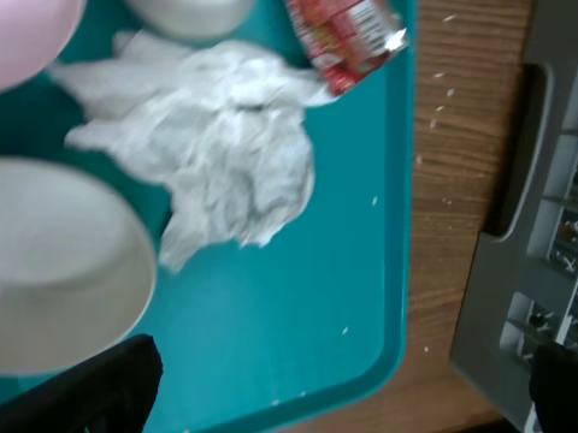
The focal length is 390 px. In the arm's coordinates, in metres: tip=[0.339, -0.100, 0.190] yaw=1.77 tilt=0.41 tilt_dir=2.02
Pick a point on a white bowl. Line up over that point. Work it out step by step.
White bowl: pixel (58, 254)
Going straight down, the gripper lands at: (238, 182)
Error right in the picture ≈ -0.108 m
Error up in the picture ≈ -0.039 m
Picture right, in the arm's axes = (cos(yaw), sin(yaw)) = (cos(1.77), sin(1.77)) = (-0.198, 0.980)
Picture up, in the arm's axes = (-sin(yaw), cos(yaw)) = (-0.980, -0.198)
Move = error right × picture right + error up × picture up = -0.108 × (-0.198, 0.980) + (-0.039) × (-0.980, -0.198) = (0.060, -0.098) m
Goal = tip + move = (0.339, -0.100) + (0.060, -0.098) = (0.399, -0.198) m
Length of the move = √(0.060² + (-0.098)²) = 0.115 m
Lined up before the move (within 0.02 m)? 0.115 ≥ 0.02, so no
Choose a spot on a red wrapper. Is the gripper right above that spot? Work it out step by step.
Red wrapper: pixel (349, 30)
Going straight down, the gripper lands at: (238, 182)
Error right in the picture ≈ 0.073 m
Error up in the picture ≈ 0.088 m
Picture right, in the arm's axes = (cos(yaw), sin(yaw)) = (cos(1.77), sin(1.77)) = (-0.198, 0.980)
Picture up, in the arm's axes = (-sin(yaw), cos(yaw)) = (-0.980, -0.198)
Move = error right × picture right + error up × picture up = 0.073 × (-0.198, 0.980) + 0.088 × (-0.980, -0.198) = (-0.101, 0.054) m
Goal = tip + move = (0.339, -0.100) + (-0.101, 0.054) = (0.238, -0.046) m
Length of the move = √((-0.101)² + 0.054²) = 0.115 m
Lined up (within 0.02 m)? 0.115 ≥ 0.02, so no
